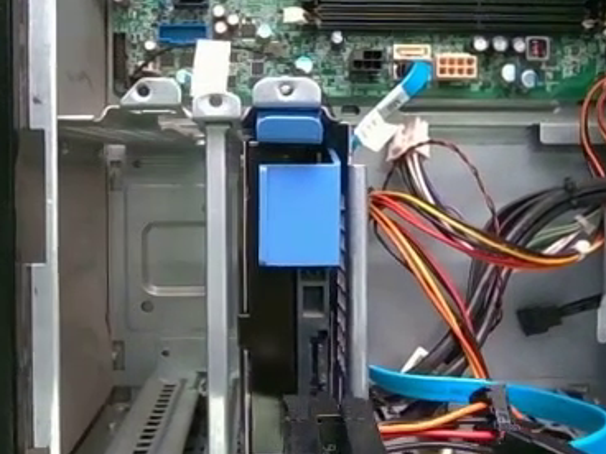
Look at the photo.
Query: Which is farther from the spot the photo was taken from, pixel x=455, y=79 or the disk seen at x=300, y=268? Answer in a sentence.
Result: Between the disk seen at x=300, y=268 and pixel x=455, y=79, the one that lies farther from the camera is pixel x=455, y=79.
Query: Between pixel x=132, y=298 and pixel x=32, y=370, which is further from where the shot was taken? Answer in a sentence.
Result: Measured from the camera, the farther of pixel x=32, y=370 and pixel x=132, y=298 is pixel x=132, y=298.
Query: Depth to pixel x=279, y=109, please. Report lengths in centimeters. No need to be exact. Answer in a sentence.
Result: From where the picture was taken, pixel x=279, y=109 is about 17 cm away.
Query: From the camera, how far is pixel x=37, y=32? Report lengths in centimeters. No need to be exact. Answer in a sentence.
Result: The range from the camera to pixel x=37, y=32 is 15 cm.
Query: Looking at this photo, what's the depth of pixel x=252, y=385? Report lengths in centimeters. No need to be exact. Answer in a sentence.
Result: The z-distance from the camera to pixel x=252, y=385 is 18 cm.
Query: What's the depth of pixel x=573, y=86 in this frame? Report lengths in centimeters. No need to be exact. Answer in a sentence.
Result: The depth of pixel x=573, y=86 is 31 cm.
